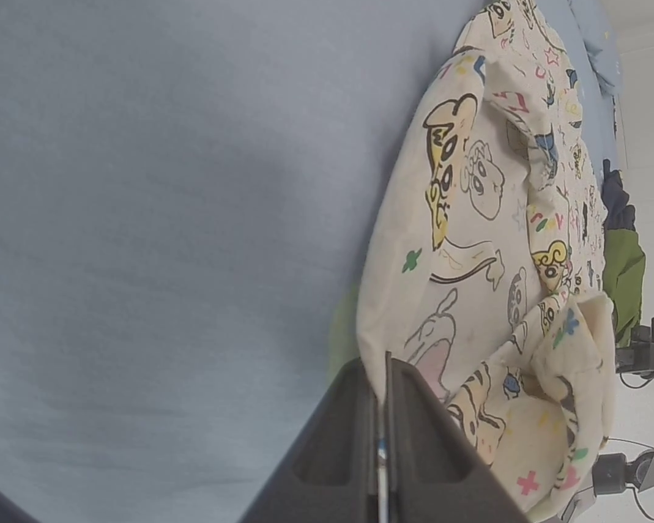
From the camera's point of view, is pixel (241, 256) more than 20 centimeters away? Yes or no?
no
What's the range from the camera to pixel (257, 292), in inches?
I'd estimate 3.2 inches.
